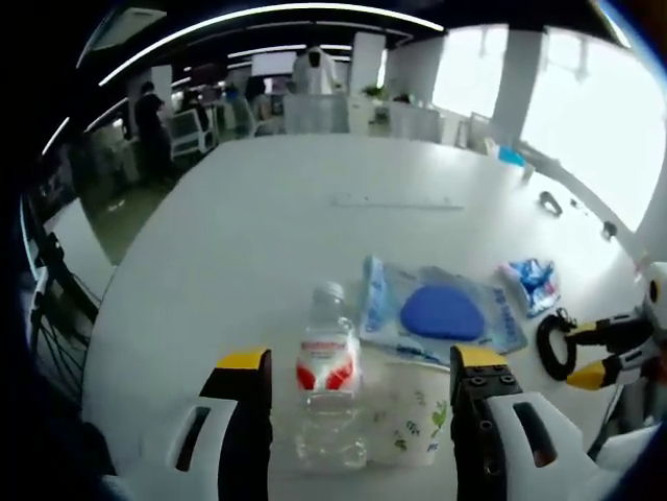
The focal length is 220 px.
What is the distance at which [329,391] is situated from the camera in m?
0.134

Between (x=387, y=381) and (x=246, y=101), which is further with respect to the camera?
(x=246, y=101)

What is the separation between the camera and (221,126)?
2456 millimetres

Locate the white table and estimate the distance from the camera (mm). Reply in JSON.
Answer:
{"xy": [240, 230], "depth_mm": 333}

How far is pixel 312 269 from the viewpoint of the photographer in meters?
0.288

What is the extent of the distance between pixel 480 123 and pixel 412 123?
654 millimetres

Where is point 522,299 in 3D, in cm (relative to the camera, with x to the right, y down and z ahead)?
(25.4, 6.4, 26.1)

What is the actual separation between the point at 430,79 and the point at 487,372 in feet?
15.494

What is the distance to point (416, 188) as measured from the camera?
0.499 m

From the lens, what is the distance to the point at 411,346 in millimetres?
212

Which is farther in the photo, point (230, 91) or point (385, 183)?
point (230, 91)

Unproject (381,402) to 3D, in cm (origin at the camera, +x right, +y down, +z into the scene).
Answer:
(1.9, 10.5, 13.4)

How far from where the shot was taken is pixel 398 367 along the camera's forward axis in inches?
5.64

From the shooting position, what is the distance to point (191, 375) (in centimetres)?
16.1

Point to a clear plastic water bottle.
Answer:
[329, 388]

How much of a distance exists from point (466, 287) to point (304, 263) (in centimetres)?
22.3

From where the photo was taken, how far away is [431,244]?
351 mm

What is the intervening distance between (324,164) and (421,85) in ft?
14.446

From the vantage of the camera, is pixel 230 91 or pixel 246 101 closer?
pixel 246 101
